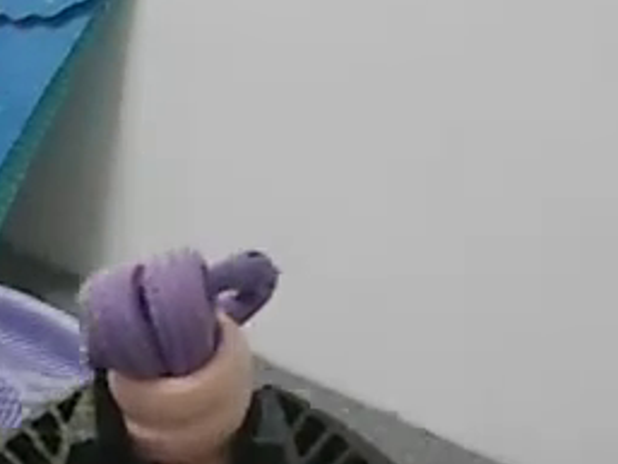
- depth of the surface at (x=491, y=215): 556 mm
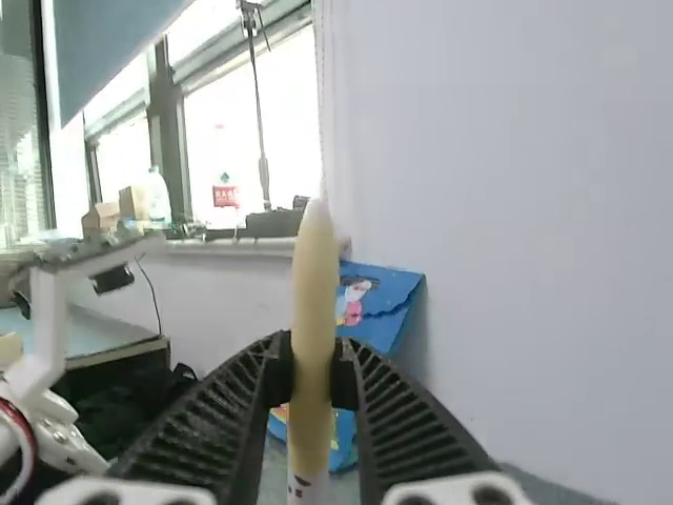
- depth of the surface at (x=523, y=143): 497 mm
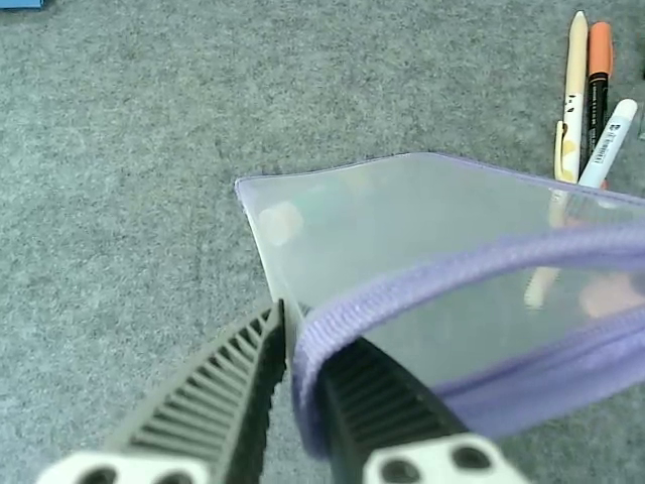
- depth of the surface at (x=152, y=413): 90 mm
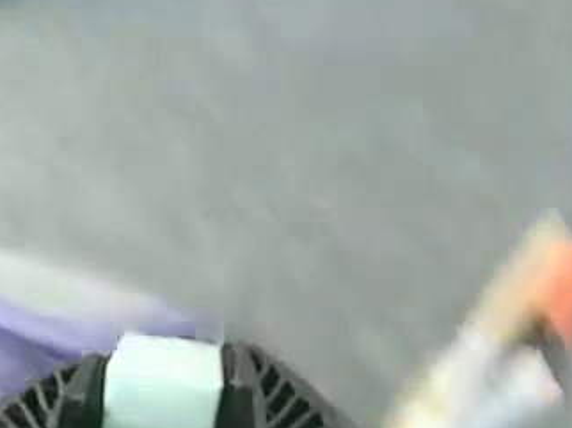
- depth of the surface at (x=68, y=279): 376 mm
